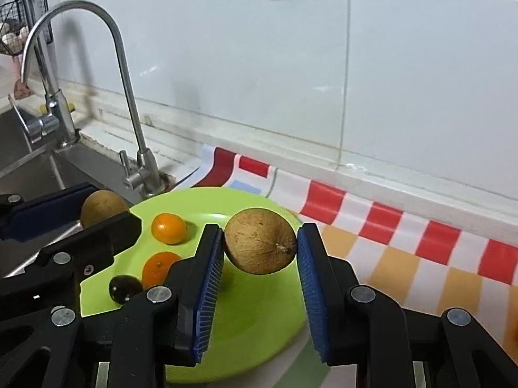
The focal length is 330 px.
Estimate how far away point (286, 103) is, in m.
0.356
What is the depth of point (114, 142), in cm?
51.7
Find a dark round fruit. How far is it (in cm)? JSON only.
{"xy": [124, 286], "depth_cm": 23.4}
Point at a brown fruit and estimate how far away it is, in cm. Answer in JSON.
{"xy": [259, 236], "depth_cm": 10.8}
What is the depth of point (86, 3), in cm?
26.2
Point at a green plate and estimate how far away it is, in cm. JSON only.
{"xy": [259, 315], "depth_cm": 23.4}
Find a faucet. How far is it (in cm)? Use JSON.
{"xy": [145, 175], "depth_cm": 39.5}
